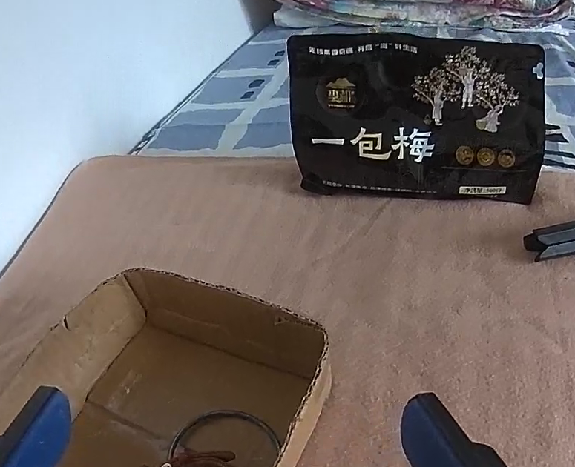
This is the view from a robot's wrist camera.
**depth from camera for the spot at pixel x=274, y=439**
258 millimeters

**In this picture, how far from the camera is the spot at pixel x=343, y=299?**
348 millimeters

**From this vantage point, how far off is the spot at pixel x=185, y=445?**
261 millimeters

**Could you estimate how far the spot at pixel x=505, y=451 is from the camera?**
235 millimeters

